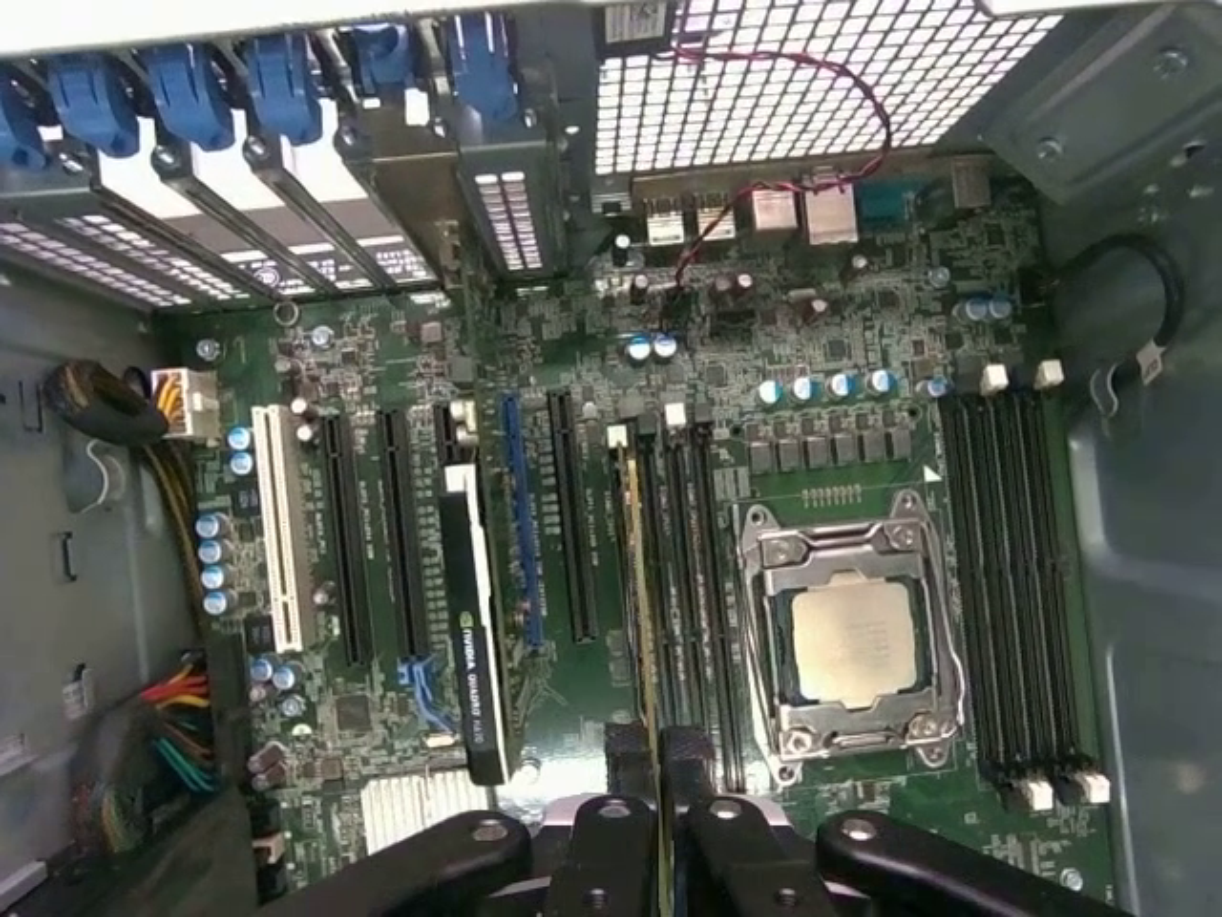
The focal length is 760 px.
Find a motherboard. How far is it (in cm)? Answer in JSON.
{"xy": [753, 564], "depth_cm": 27.5}
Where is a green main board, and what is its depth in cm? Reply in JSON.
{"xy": [413, 352], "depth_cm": 27.5}
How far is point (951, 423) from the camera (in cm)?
27.6
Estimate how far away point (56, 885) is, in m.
0.18
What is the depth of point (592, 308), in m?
0.28
